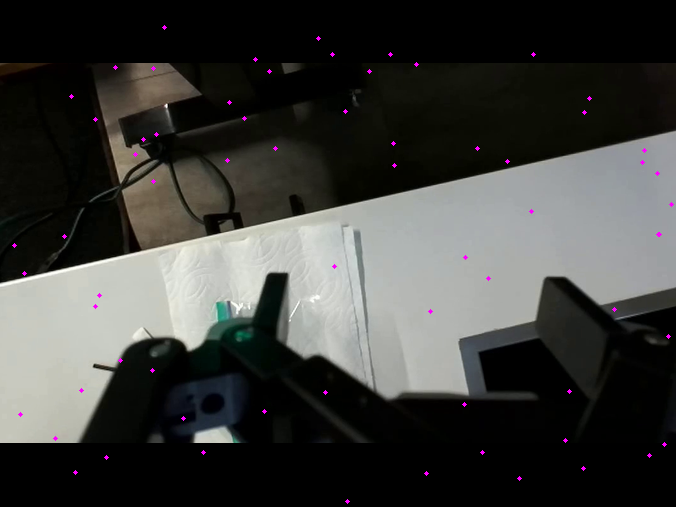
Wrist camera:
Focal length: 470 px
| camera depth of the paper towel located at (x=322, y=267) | 0.450 m |
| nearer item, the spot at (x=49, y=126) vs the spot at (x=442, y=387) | the spot at (x=442, y=387) |
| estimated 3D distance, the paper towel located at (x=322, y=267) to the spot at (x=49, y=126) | 1.134 m |
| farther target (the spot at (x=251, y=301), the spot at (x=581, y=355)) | the spot at (x=251, y=301) |
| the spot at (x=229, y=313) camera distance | 0.444 m |
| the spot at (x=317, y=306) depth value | 0.454 m |
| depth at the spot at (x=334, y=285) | 0.453 m |
